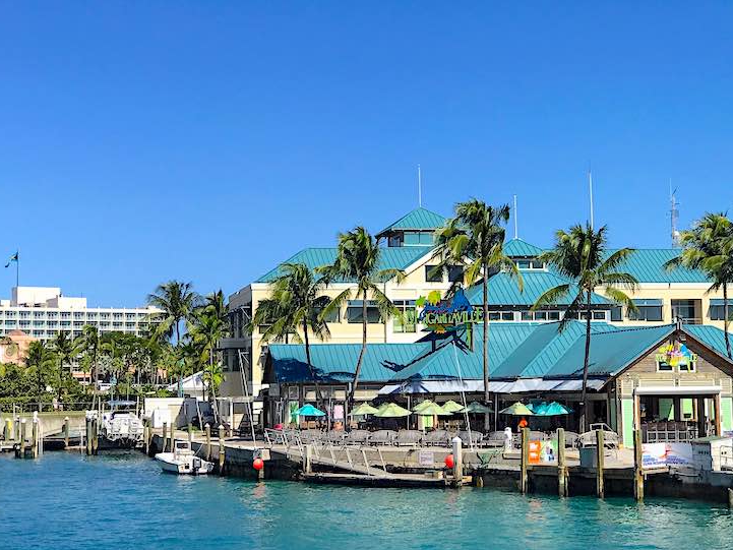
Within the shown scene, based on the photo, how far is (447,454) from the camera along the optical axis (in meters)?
57.4

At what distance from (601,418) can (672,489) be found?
57.2ft

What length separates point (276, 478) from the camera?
209 feet

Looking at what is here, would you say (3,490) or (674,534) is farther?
(3,490)

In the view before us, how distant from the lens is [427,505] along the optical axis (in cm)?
5074

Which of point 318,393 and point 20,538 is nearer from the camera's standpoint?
point 20,538

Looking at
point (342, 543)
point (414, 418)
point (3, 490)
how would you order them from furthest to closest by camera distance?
point (414, 418) > point (3, 490) > point (342, 543)

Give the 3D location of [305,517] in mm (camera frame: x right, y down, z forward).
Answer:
(-2608, 10387, 48435)

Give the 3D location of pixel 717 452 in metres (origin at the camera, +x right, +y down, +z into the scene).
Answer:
(14.70, 7.46, 47.76)

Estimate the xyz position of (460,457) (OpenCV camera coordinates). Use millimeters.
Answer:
(4582, 8968, 55638)

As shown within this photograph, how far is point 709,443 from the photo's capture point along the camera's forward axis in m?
47.3

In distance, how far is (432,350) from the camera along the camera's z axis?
7772 cm

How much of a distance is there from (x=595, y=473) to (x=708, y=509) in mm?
6081

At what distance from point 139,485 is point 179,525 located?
56.3ft

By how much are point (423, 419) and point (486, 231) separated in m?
14.1

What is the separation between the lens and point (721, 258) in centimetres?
7098

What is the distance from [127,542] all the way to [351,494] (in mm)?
14087

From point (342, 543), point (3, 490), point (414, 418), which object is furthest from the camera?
point (414, 418)

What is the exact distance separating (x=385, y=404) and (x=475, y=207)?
13.3 metres

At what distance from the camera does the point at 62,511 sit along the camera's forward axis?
52911mm

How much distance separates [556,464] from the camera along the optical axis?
5305 centimetres

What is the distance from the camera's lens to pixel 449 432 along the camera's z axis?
203 ft

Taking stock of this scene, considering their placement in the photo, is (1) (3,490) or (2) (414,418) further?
(2) (414,418)
